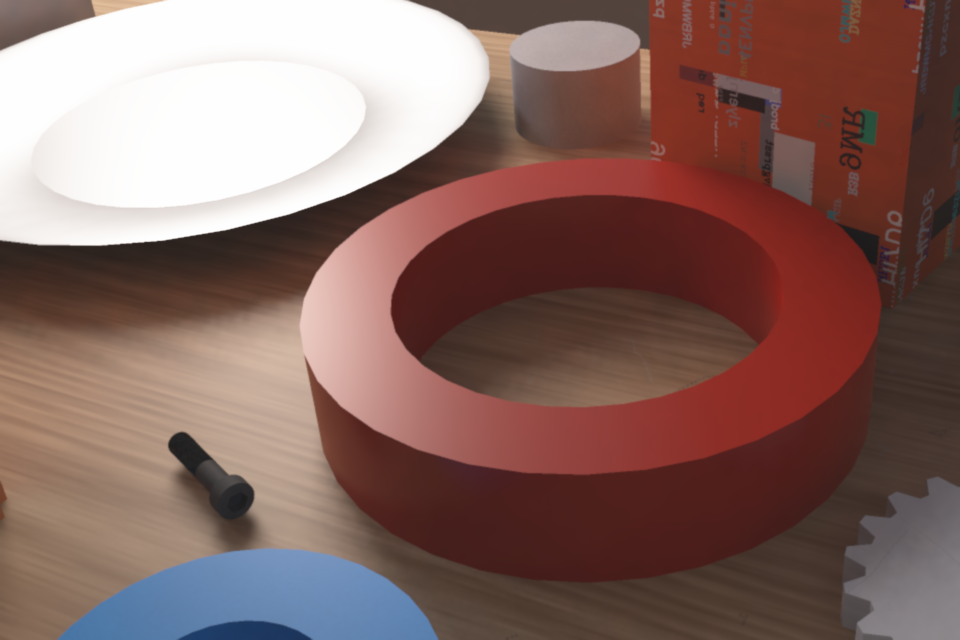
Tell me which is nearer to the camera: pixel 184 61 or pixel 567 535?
pixel 567 535

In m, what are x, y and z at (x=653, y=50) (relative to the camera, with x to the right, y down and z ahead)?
(0.039, -0.060, 0.291)

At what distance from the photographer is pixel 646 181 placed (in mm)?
288

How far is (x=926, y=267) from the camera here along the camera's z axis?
28.7 cm

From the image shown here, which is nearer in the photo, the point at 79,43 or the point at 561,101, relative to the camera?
the point at 561,101

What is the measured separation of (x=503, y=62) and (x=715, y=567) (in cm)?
23.1

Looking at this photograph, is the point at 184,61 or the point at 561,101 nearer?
the point at 561,101

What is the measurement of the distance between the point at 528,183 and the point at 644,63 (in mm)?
128

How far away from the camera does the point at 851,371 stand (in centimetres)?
22.4

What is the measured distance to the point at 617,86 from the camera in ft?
1.152

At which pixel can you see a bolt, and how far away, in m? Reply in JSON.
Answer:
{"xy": [213, 477], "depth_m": 0.243}

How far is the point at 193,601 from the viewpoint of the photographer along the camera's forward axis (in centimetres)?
19.8

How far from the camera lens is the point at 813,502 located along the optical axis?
0.229m

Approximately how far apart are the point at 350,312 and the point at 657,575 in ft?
0.257

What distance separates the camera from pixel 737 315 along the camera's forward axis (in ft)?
0.915

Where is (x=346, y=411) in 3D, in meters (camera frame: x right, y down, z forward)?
(-0.023, 0.016, 0.227)

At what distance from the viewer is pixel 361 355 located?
0.241m

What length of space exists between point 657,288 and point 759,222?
0.033 m
